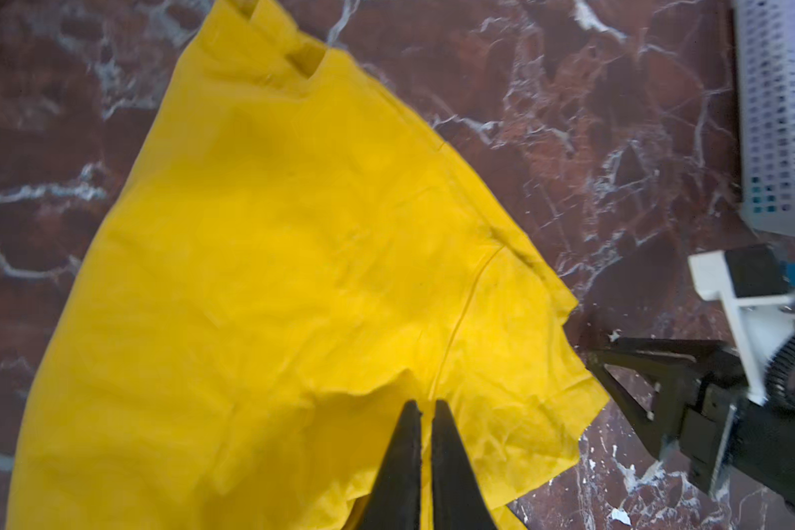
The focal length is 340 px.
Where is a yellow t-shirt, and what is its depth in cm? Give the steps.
Position in the image: (312, 278)
Endpoints: (94, 240), (569, 466)
Size in pixels = √((569 − 94)² + (466 − 240)²) = 526 px
Physical size ≈ 36.5 cm
Depth = focal length × physical size ÷ size in pixels = 340 × 36.5 ÷ 526 = 23.6 cm
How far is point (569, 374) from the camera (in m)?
0.305
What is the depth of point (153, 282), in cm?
19.1
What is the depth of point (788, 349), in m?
0.199
